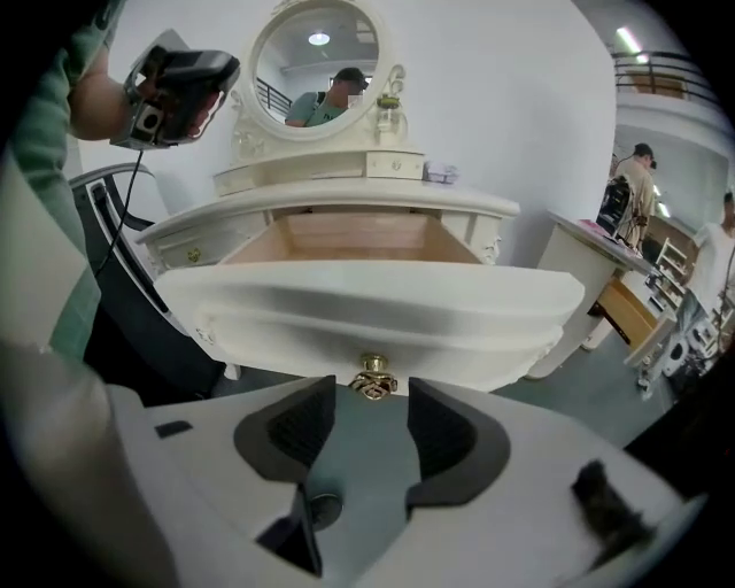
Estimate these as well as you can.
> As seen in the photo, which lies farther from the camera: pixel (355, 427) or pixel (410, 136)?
pixel (355, 427)
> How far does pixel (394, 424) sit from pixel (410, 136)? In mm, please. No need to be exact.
1057
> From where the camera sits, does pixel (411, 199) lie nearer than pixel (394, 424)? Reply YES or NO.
YES.
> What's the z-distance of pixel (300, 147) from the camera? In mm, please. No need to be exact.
487
